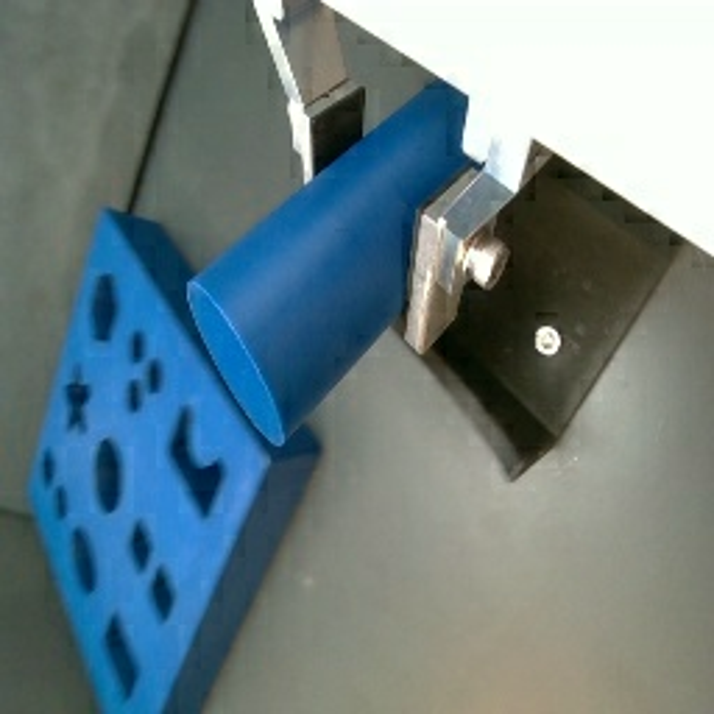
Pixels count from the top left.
### Estimate how far from the lens the surface at <277, 344> is. Tell me briefly.
The distance between the lens and the surface at <277, 344> is 109 mm.

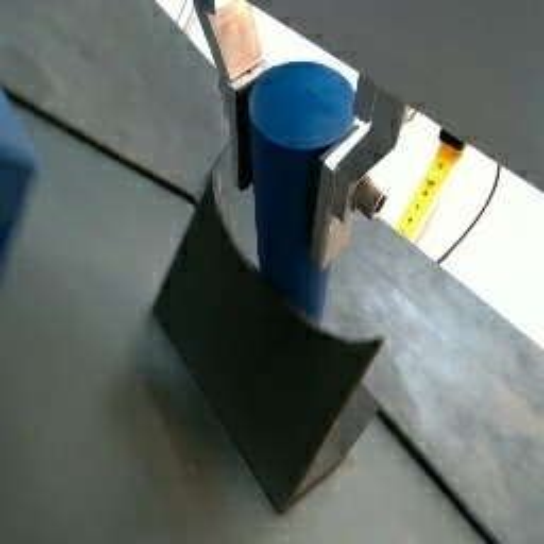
### Estimate how far from the lens the surface at <315, 22> is. Tell me briefly.
The distance between the lens and the surface at <315, 22> is 76 mm.

